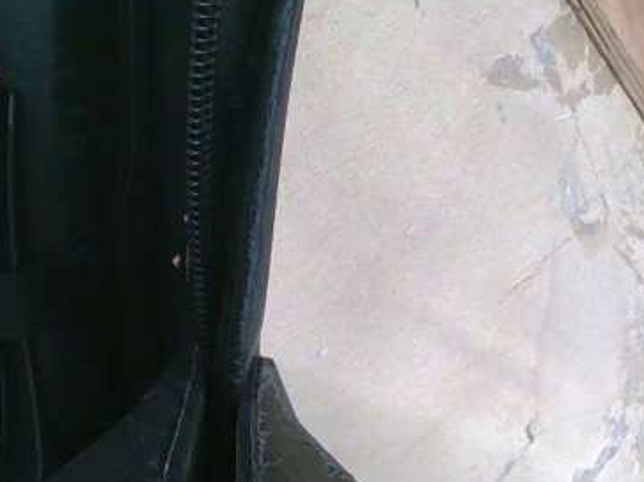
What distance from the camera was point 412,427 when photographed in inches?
12.45

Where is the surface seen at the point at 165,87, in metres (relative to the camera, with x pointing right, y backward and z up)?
(-0.038, -0.183, 0.037)

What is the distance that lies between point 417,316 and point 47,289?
16.0 centimetres

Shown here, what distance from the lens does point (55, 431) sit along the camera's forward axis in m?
0.192

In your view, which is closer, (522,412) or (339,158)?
(339,158)

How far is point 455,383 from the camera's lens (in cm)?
32.9

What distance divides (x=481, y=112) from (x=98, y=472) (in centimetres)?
24.5

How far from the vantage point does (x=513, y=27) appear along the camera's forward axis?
0.301 m

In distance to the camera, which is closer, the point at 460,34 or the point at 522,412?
the point at 460,34

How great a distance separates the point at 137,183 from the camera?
0.186 m

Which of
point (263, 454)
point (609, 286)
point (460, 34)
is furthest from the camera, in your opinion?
point (609, 286)

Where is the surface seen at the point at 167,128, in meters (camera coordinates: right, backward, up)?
(-0.038, -0.185, 0.028)

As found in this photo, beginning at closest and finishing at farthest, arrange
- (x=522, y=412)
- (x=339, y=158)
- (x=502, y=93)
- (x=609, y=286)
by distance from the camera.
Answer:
1. (x=339, y=158)
2. (x=502, y=93)
3. (x=522, y=412)
4. (x=609, y=286)

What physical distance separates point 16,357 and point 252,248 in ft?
0.278

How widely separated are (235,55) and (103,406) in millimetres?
106

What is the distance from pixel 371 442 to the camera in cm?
30.2

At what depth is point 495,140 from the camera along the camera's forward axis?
31.0 cm

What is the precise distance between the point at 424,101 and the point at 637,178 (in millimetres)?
163

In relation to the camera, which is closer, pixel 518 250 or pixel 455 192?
pixel 455 192

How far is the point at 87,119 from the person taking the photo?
181mm

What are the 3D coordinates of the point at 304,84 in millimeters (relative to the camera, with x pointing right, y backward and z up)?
(-6, -241, 49)

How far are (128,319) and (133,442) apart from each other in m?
0.098

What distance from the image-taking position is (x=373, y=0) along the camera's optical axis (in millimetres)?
252
